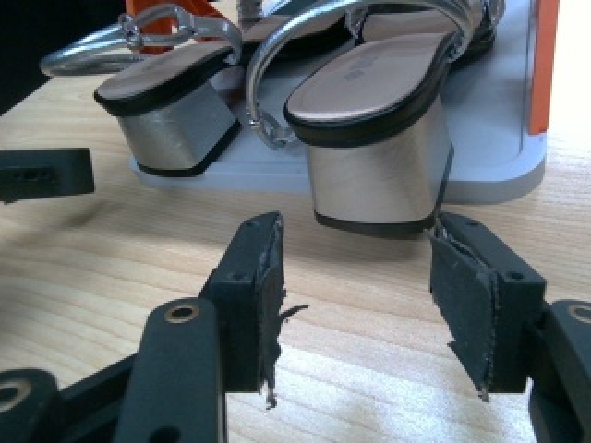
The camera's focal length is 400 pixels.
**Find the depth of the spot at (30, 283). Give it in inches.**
9.2

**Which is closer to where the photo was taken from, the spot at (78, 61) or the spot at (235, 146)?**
spot at (78, 61)

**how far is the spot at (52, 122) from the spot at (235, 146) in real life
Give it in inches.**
9.8

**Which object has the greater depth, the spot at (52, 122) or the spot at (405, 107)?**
spot at (52, 122)

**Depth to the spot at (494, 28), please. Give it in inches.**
8.8

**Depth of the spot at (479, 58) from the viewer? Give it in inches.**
8.7

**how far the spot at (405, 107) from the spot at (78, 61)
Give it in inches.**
6.3

